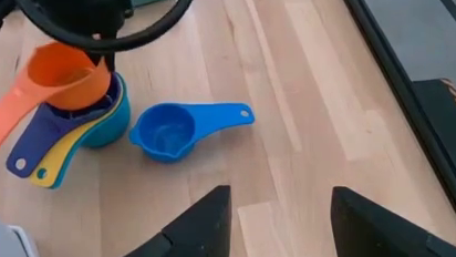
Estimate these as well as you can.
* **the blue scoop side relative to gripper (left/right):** left
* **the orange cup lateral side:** left
